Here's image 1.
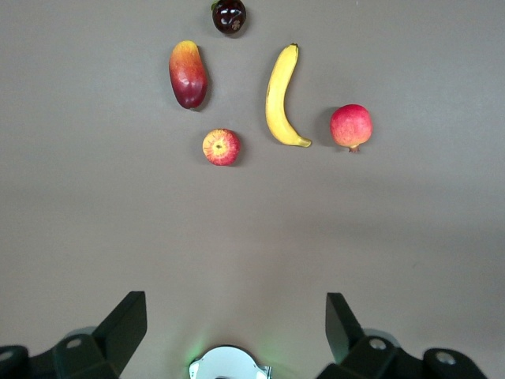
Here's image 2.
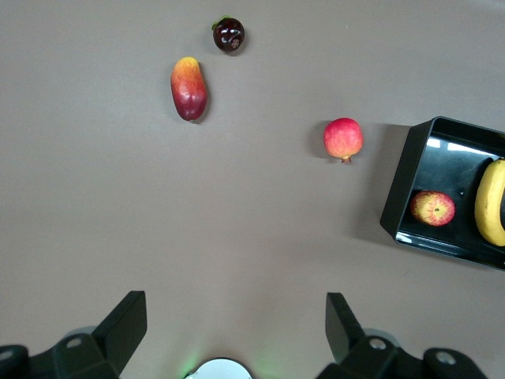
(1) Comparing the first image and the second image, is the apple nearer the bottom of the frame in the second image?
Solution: yes
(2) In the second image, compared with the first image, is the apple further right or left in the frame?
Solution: right
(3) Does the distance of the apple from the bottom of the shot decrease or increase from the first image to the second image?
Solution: decrease
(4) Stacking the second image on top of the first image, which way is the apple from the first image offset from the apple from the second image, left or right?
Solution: left
